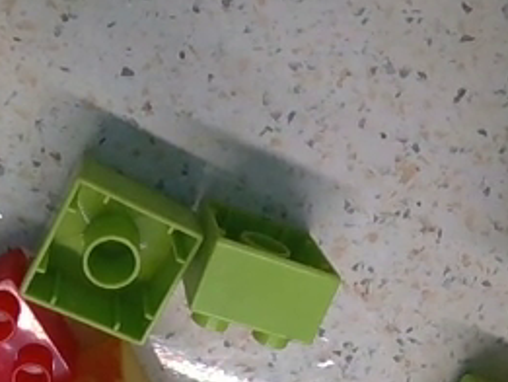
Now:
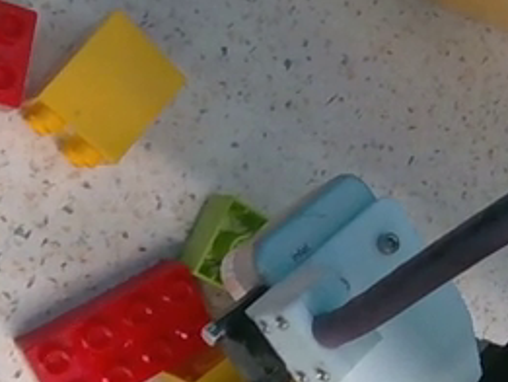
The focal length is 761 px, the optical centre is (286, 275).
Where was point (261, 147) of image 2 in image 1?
[177, 75]
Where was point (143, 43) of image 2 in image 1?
out of view
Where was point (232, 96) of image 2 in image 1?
out of view
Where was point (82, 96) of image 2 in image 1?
out of view
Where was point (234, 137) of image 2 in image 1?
[126, 59]
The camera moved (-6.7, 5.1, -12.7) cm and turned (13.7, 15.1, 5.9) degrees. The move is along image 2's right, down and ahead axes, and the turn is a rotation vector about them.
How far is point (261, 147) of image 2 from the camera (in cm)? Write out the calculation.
In image 1: (177, 75)
Lens distortion: small
With the camera's turn undone = (177, 75) rotated by (-13.7, -15.1, -5.9) degrees = (-46, 277)
Shift in x = -46 − 261 = -307 px
Pixels from centre = -46 − 286 = -332 px
Depth = (focal length × move right − pixels from centre × move ahead) ÷ shift = (761 × (-6.7) − (-332) × (-12.7)) ÷ (-307) = (-5098.7 − 4216.4) ÷ (-307) = -9315.1 ÷ (-307) = 30.3 cm
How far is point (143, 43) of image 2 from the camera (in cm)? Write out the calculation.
In image 1: out of view, so can't triangulate
Depth ≈ 24.2 cm
